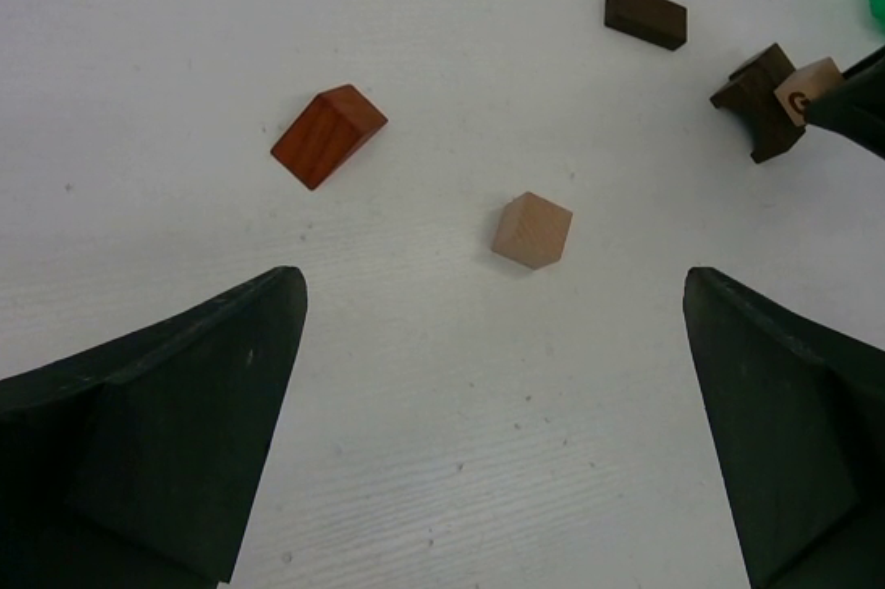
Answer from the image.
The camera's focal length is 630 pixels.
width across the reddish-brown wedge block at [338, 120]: 0.031 meters
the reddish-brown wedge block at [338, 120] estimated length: 0.056 meters
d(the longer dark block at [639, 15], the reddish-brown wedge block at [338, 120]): 0.232 meters
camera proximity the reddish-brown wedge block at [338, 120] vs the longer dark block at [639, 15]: the reddish-brown wedge block
